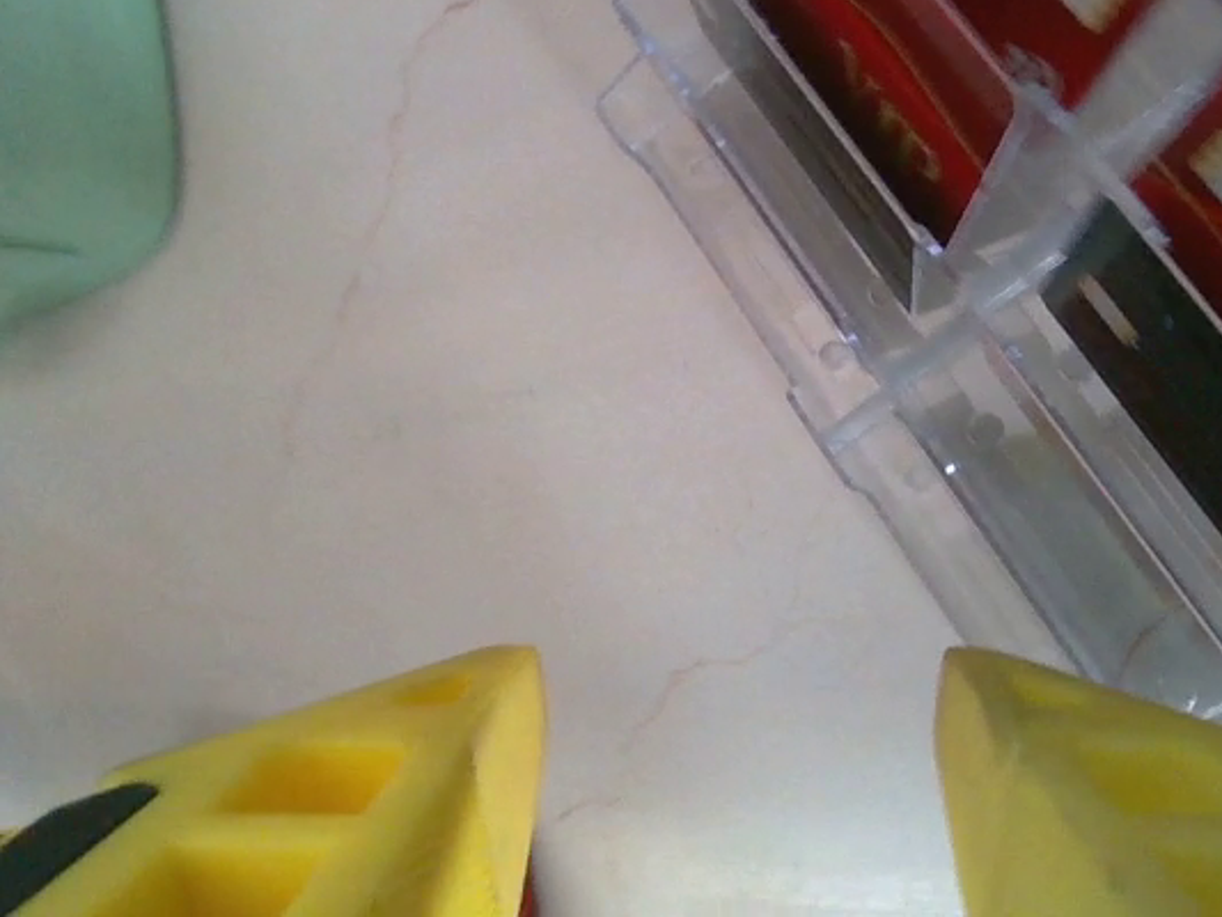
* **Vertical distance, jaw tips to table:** 13.2 cm
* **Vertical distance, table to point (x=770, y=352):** 0.0 cm
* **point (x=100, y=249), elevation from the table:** 2.0 cm
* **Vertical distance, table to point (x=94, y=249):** 2.2 cm
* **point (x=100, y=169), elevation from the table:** 3.0 cm
